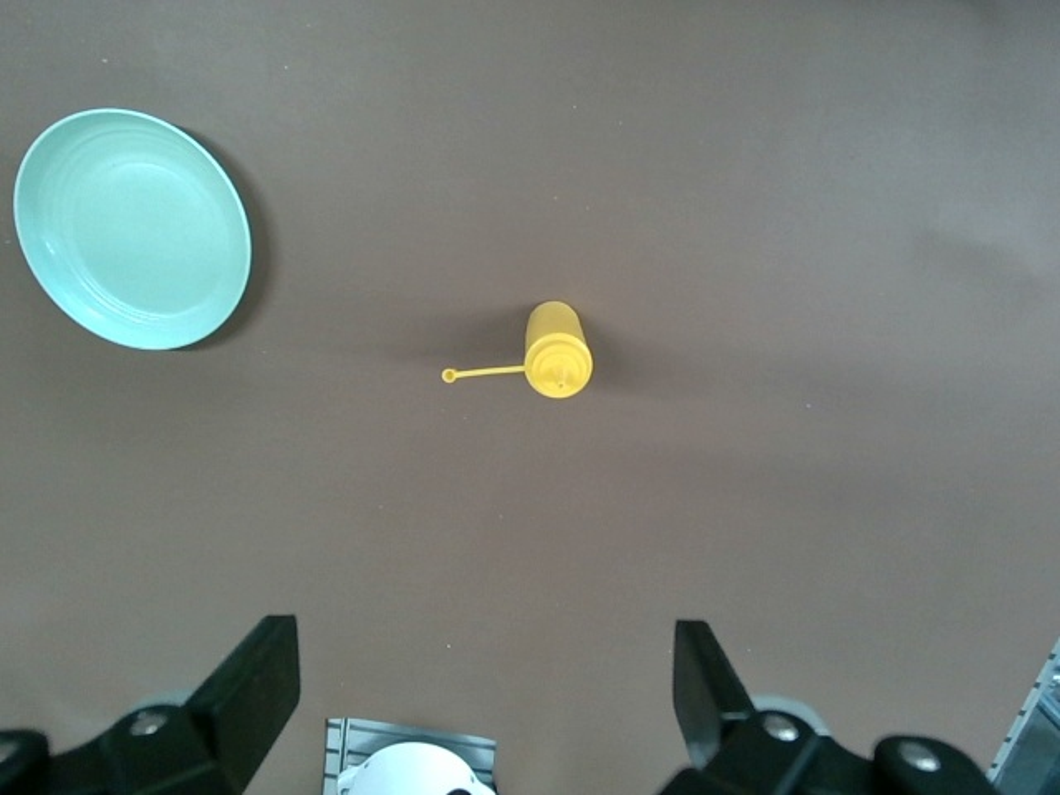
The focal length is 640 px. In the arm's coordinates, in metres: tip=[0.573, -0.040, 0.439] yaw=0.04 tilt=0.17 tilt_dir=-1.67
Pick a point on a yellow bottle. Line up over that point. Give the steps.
Yellow bottle: pixel (557, 365)
Where the gripper would land: (524, 363)
Offset right in the image ≈ 0.023 m
Offset up in the image ≈ 0.001 m
Image right, in the arm's axes = (cos(yaw), sin(yaw)) = (cos(0.04), sin(0.04)) = (0.999, 0.040)
Image up, in the arm's axes = (-sin(yaw), cos(yaw)) = (-0.040, 0.999)
Move = offset right × image right + offset up × image up = 0.023 × (0.999, 0.040) + 0.001 × (-0.040, 0.999) = (0.023, 0.002) m
Goal = tip + move = (0.573, -0.040) + (0.023, 0.002) = (0.596, -0.038) m
Distance to move = √(0.023² + 0.002²) = 0.023 m
Lined up already (within 0.02 m)? 0.023 ≥ 0.02, so no
